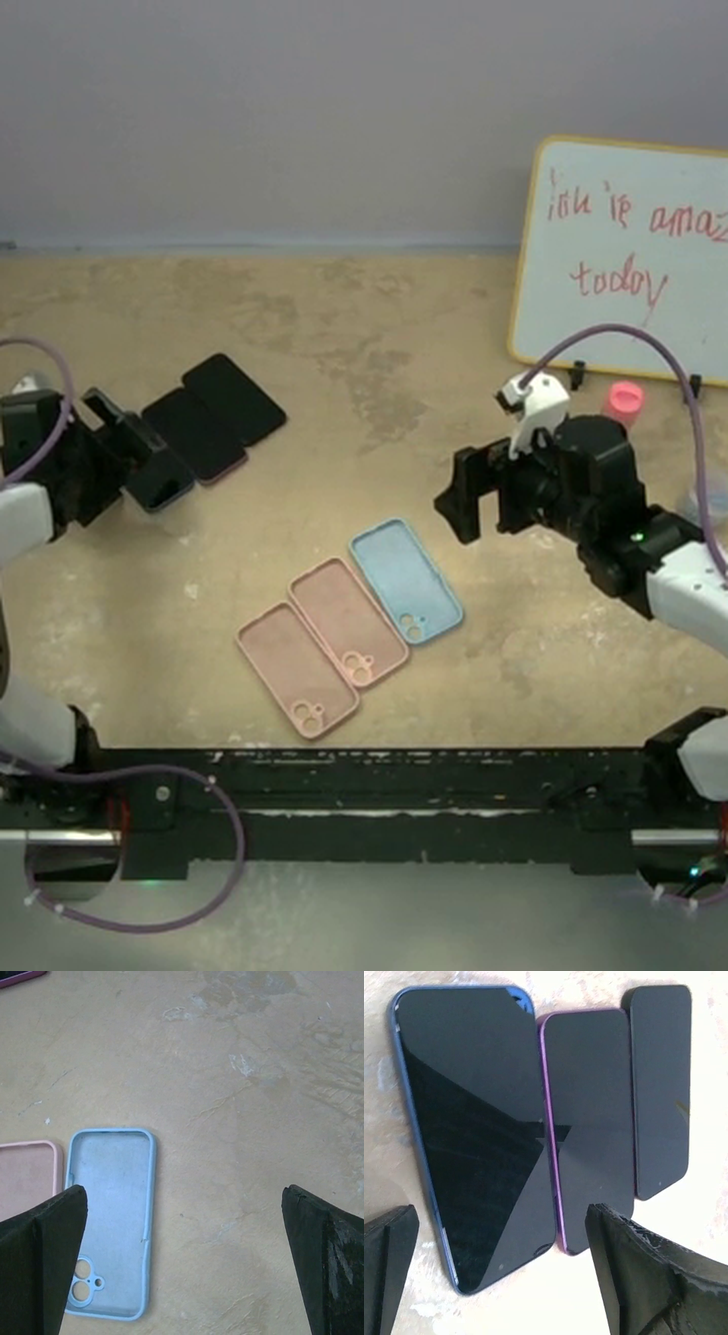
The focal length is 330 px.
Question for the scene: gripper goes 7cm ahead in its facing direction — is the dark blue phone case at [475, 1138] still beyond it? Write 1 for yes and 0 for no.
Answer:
0
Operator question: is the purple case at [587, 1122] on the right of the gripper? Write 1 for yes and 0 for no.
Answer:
1
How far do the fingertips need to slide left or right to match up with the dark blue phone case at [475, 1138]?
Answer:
1.4cm to the left
